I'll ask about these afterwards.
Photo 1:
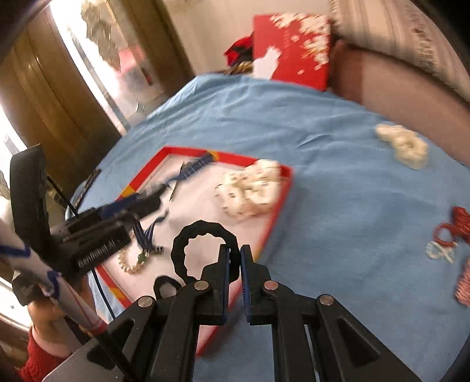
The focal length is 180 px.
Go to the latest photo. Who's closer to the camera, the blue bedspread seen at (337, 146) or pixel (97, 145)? Of the blue bedspread seen at (337, 146) and pixel (97, 145), the one in front from the camera's view is the blue bedspread seen at (337, 146).
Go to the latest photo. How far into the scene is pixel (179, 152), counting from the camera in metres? Pixel (179, 152) sits 0.334 m from the camera.
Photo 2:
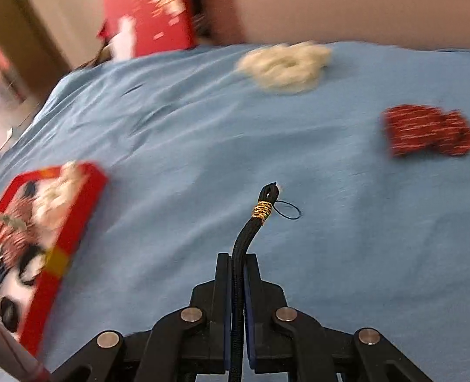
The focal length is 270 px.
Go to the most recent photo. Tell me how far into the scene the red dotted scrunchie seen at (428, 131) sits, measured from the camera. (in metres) From where the picture was taken, the red dotted scrunchie seen at (428, 131) is about 0.180 m away.
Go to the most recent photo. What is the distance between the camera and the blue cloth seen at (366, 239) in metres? The depth of the blue cloth seen at (366, 239) is 0.179 m.
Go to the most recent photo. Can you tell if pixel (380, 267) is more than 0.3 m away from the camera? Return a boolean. false
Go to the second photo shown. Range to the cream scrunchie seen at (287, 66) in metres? The camera sees the cream scrunchie seen at (287, 66) at a depth of 0.313 m.
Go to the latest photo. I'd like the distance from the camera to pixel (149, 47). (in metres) The camera sees pixel (149, 47) at a depth of 0.514 m.
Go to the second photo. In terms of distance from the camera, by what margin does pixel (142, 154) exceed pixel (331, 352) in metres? With pixel (331, 352) set to zero depth, pixel (142, 154) sits at 0.254 m.
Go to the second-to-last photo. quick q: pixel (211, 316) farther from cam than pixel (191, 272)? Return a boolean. false
